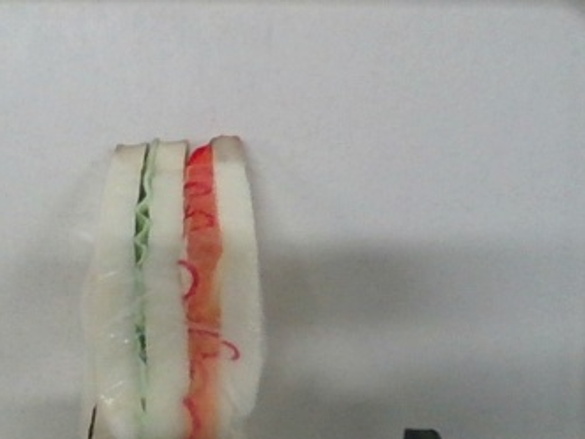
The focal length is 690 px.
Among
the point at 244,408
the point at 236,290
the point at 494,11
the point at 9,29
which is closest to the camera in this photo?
the point at 244,408

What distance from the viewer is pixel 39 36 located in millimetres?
236

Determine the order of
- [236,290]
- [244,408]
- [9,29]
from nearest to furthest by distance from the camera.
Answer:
[244,408] → [236,290] → [9,29]

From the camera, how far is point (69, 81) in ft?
0.786

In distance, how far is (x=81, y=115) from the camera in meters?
0.242

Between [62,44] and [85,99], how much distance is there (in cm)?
2.1

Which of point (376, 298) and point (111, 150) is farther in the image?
point (376, 298)

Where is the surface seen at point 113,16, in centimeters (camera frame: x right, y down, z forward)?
(-6.4, -7.2, 24.0)

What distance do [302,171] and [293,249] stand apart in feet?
0.096

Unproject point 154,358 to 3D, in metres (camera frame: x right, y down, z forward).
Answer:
(-0.039, 0.039, 0.192)

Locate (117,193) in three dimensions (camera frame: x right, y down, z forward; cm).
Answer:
(-6.0, -0.9, 23.2)

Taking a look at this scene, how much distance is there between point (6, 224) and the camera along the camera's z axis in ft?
0.791

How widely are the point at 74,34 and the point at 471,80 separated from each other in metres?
0.148

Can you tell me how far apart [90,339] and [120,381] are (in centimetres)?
1.9

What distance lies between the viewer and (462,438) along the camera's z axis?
0.280m

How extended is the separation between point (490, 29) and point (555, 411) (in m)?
0.157

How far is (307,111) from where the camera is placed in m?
0.255

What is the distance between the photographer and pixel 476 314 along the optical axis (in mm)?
275

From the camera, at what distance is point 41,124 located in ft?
0.786

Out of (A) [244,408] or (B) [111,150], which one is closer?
(A) [244,408]

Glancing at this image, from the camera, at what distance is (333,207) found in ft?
0.854

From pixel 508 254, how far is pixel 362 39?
0.102 m

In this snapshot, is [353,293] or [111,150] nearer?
[111,150]
